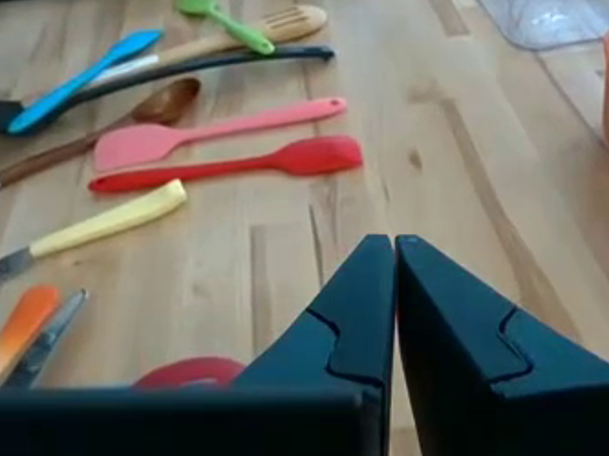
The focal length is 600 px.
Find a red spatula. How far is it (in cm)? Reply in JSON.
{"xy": [319, 156], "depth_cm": 45.8}
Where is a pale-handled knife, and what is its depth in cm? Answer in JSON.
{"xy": [163, 198], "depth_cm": 42.7}
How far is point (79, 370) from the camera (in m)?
0.344
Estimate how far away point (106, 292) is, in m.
0.384
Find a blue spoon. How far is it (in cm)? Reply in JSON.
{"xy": [143, 39], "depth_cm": 59.9}
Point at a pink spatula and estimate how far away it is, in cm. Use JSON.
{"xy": [136, 143], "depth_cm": 48.1}
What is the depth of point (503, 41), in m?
0.568
